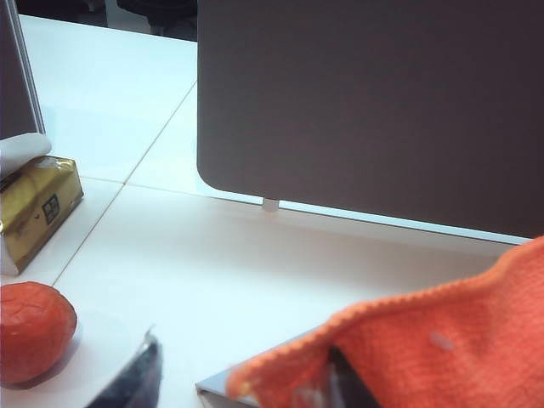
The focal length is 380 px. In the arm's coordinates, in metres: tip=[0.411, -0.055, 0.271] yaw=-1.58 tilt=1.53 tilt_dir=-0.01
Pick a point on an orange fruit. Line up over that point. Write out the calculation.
Orange fruit: pixel (38, 320)
Where the gripper would land: below the image
Gap right in the image: about -0.146 m
Gap up in the image: about 0.132 m
Image right, in the arm's axes = (cos(yaw), sin(yaw)) = (cos(-1.58), sin(-1.58)) = (-0.009, -1.000)
Image up, in the arm's axes = (-sin(yaw), cos(yaw)) = (1.000, -0.009)
Move = gap right * image right + gap up * image up = -0.146 * (-0.009, -1.000) + 0.132 * (1.000, -0.009) = (0.133, 0.145) m
Goal = tip + move = (0.411, -0.055) + (0.133, 0.145) = (0.544, 0.090) m
Distance to move = sqrt(0.133^2 + 0.145^2) = 0.197 m
Lined up already (within 0.02 m)? 0.197 >= 0.02, so no
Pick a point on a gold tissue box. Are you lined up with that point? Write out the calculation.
Gold tissue box: pixel (40, 195)
Where the gripper would land: below the image
Gap right in the image: about -0.224 m
Gap up in the image: about 0.285 m
Image right, in the arm's axes = (cos(yaw), sin(yaw)) = (cos(-1.58), sin(-1.58)) = (-0.009, -1.000)
Image up, in the arm's axes = (-sin(yaw), cos(yaw)) = (1.000, -0.009)
Move = gap right * image right + gap up * image up = -0.224 * (-0.009, -1.000) + 0.285 * (1.000, -0.009) = (0.287, 0.221) m
Goal = tip + move = (0.411, -0.055) + (0.287, 0.221) = (0.698, 0.166) m
Distance to move = sqrt(0.287^2 + 0.221^2) = 0.362 m
Lined up (within 0.02 m)? 0.362 >= 0.02, so no
